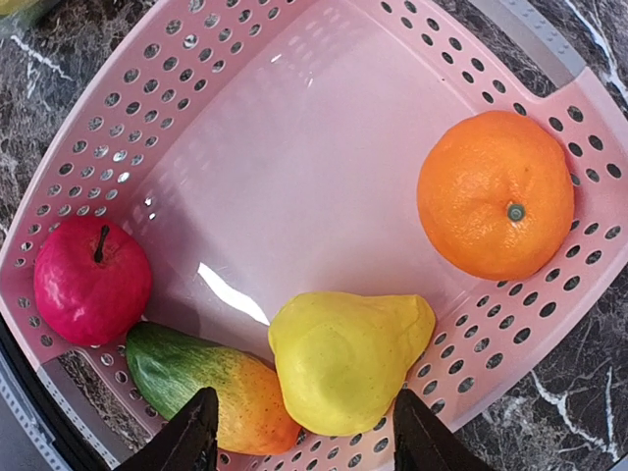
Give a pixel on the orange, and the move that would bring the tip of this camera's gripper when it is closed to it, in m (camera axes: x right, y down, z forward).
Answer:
(496, 196), offset (0.070, -0.066, 0.016)

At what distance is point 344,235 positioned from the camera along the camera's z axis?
0.185 meters

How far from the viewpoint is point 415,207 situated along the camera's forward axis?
17.6 centimetres

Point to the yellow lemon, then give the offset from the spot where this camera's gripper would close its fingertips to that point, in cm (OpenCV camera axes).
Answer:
[349, 358], offset (1.8, -0.3, 3.4)

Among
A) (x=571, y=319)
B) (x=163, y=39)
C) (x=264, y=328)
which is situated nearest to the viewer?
(x=571, y=319)

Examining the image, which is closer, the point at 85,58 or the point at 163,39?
the point at 163,39

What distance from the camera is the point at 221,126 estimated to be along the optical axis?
0.634 ft

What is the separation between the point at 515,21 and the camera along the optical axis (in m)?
0.091

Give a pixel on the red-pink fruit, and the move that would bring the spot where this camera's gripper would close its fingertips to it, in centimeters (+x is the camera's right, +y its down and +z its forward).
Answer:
(90, 280), offset (-11.1, -2.9, 5.5)

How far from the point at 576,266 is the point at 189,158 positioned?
0.706ft

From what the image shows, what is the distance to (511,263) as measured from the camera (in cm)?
11.3

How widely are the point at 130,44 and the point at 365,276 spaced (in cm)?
16.6

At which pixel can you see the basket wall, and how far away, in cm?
(118, 137), 15.2 cm

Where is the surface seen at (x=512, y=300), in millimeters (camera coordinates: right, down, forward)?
(96, 30, 133)

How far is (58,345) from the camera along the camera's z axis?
158mm

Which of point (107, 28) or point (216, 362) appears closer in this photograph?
point (216, 362)

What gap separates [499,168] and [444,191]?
0.025 metres

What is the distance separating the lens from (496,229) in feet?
0.366

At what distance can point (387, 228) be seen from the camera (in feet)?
0.591

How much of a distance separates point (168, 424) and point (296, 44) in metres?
0.199

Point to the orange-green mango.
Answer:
[211, 385]

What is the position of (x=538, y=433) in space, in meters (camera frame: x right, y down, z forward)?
(0.170, 0.143, 0.174)
